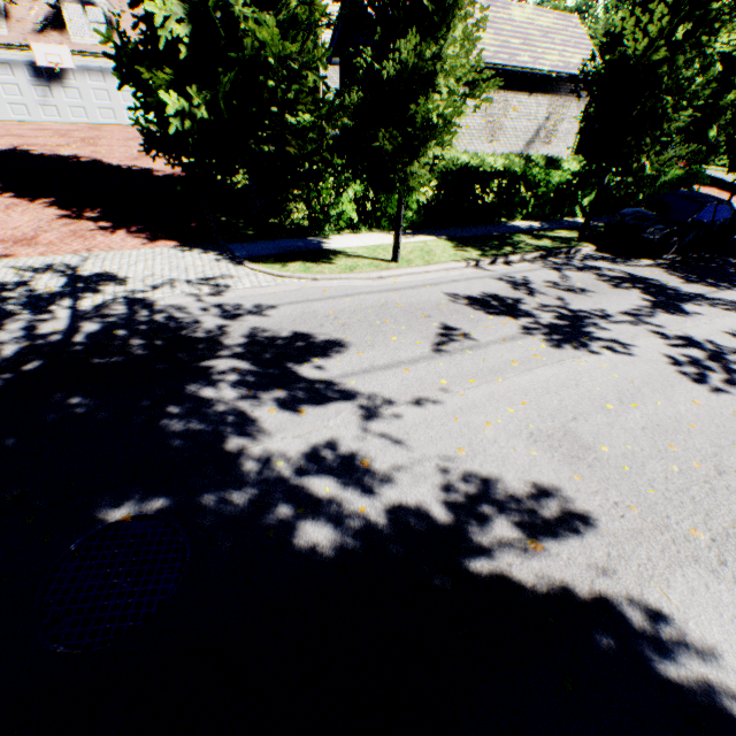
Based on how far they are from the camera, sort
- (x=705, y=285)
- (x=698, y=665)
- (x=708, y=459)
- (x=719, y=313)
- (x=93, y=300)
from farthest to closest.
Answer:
(x=705, y=285), (x=719, y=313), (x=93, y=300), (x=708, y=459), (x=698, y=665)

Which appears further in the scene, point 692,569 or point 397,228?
point 397,228

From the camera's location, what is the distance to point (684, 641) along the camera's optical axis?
3.05 metres

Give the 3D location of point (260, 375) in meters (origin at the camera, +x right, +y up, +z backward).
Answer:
(-1.63, -0.11, -5.59)

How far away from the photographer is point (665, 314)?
8.21 m

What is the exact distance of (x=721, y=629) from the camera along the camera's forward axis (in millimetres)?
3135

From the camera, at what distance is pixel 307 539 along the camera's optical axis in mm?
3557

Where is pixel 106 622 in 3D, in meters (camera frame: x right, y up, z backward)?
(-2.07, -2.02, -2.92)

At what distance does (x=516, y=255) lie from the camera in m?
10.7

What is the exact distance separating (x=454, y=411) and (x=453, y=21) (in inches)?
274

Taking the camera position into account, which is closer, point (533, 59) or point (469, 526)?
point (469, 526)

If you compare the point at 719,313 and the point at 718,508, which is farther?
the point at 719,313

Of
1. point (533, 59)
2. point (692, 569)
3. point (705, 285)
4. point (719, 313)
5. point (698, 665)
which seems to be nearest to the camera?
point (698, 665)

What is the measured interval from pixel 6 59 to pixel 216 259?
24.0m

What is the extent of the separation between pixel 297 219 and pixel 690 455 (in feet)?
38.2

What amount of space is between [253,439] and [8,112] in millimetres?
30023

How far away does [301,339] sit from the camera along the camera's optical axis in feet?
21.3

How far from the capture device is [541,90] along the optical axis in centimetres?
1562

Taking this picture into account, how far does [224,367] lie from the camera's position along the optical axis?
225 inches

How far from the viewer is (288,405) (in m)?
5.09

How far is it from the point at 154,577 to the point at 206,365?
3.21 m

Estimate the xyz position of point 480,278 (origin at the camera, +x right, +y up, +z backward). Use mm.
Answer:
(2864, 2276, -9398)

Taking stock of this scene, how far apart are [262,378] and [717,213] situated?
1489 centimetres
